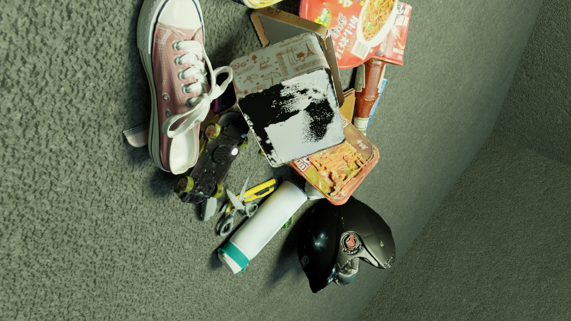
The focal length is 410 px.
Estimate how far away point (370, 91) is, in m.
0.926
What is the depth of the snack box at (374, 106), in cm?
103.6
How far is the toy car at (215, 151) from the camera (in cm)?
60.0
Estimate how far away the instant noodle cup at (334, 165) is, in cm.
85.3
